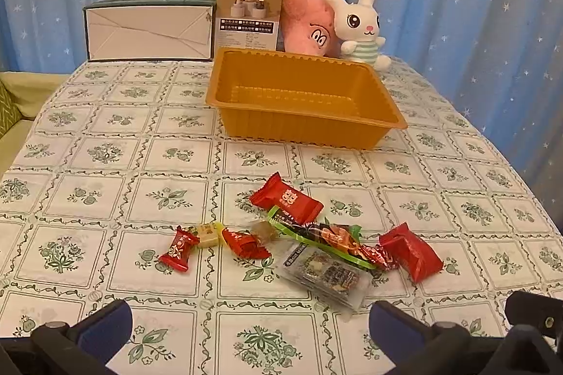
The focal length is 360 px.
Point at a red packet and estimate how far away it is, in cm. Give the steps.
Position in the image: (183, 242)
Edge pixels: (171, 267), (190, 233)
Size in pixels = √((190 − 171)² + (267 − 233)²) = 39 px
Physical size ≈ 3.7 cm
Depth = focal length × physical size ÷ size in pixels = 360 × 3.7 ÷ 39 = 34.2 cm
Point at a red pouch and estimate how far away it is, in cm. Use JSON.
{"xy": [402, 244], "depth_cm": 34.7}
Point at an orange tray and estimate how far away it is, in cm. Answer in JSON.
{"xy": [272, 95], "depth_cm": 60.2}
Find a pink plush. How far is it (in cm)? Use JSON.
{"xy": [307, 16], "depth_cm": 69.1}
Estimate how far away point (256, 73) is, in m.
0.599
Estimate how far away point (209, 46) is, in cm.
69.2
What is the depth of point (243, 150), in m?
0.484
